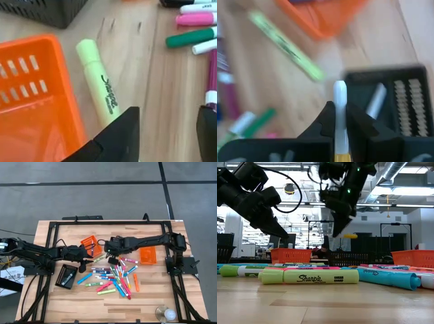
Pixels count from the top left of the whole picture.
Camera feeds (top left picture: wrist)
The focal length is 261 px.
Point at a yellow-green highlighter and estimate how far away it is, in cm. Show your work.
Location: (100, 85)
Edges: (88, 85), (108, 78)
Size in the image = √((108 − 88)² + (85 − 78)²) = 21 px
Physical size ≈ 1.7 cm
Distance = focal length × physical size ÷ size in the image = 261 × 1.7 ÷ 21 = 21.1 cm
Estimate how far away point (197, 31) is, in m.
0.248
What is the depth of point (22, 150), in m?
0.181
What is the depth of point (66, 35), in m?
0.246
